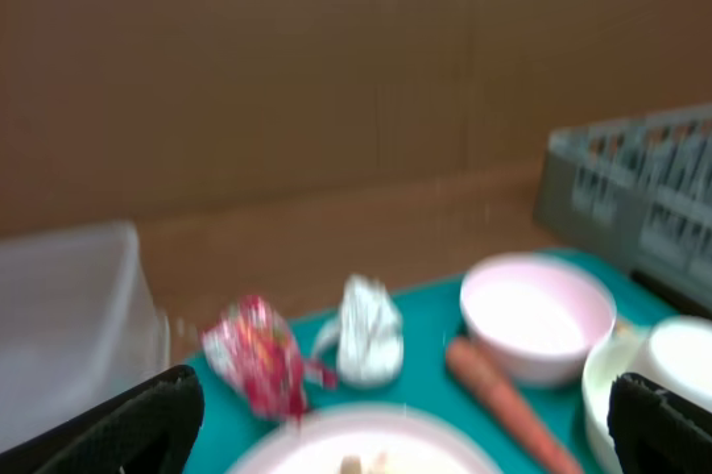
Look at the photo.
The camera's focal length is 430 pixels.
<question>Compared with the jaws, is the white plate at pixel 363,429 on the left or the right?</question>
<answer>Left</answer>
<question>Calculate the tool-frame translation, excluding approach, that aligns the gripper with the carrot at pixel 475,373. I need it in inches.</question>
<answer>1.9 in right, 6.1 in down</answer>
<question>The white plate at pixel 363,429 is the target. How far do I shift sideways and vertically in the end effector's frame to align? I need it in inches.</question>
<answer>1.2 in left, 6.8 in down</answer>
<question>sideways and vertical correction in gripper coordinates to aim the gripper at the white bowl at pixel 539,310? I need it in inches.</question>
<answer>4.6 in right, 6.0 in down</answer>
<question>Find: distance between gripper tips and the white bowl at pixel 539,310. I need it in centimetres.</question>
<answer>31.1 cm</answer>
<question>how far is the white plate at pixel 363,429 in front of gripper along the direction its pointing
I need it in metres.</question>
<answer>0.132 m</answer>
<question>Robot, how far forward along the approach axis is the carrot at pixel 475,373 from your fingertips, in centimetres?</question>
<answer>16.7 cm</answer>
